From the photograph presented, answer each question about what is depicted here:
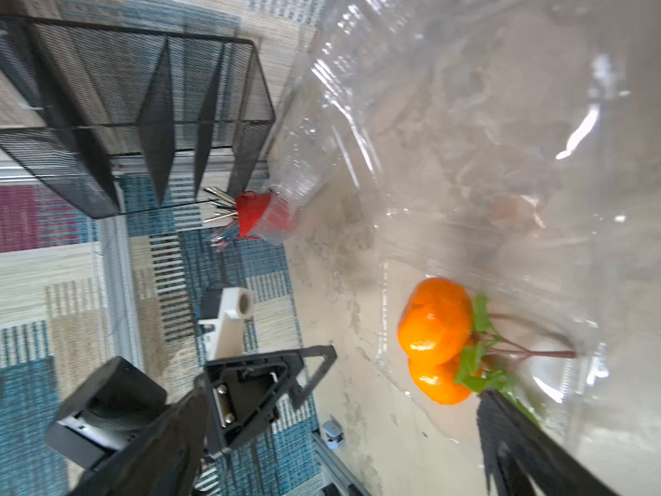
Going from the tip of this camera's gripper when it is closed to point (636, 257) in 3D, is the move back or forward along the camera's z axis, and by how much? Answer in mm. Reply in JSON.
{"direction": "forward", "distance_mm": 54}

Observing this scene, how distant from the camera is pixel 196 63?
430 mm

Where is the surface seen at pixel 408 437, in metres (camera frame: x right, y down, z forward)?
(0.107, 0.239, 0.375)

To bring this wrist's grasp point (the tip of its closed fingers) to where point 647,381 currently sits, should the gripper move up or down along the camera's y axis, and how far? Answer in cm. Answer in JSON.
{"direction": "down", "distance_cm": 2.2}

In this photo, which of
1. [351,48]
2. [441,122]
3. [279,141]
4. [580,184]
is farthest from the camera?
[279,141]

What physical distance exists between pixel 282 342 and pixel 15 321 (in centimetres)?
54.3

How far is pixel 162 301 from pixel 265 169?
40.5 cm

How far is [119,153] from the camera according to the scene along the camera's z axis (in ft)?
2.054

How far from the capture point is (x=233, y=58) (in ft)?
1.444

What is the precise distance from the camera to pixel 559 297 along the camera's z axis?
0.188 m

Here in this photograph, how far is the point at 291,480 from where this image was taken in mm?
747

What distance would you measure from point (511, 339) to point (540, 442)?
18.5 cm

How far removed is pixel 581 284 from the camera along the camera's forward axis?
0.175 m

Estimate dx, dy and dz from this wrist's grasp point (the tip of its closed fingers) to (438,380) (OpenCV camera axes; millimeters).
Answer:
(82, 48, 124)

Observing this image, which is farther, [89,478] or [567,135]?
[567,135]

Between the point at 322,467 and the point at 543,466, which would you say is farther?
the point at 322,467

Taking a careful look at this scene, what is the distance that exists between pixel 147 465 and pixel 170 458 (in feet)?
0.033

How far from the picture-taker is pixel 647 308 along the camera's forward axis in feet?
0.487

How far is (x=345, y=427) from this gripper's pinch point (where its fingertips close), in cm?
55.8

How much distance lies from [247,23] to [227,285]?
54.7 centimetres

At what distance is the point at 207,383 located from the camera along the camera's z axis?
23.9 centimetres

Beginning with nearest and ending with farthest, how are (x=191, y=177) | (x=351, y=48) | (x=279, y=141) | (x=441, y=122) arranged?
(x=441, y=122) → (x=351, y=48) → (x=279, y=141) → (x=191, y=177)

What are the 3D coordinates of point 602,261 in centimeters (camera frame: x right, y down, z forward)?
(16.7, 0.8, 16.3)

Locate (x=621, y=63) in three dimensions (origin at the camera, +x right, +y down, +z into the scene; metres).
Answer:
(0.160, -0.094, 0.144)

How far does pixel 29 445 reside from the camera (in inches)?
22.11

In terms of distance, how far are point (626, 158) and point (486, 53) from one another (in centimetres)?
11.8

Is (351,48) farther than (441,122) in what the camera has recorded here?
Yes
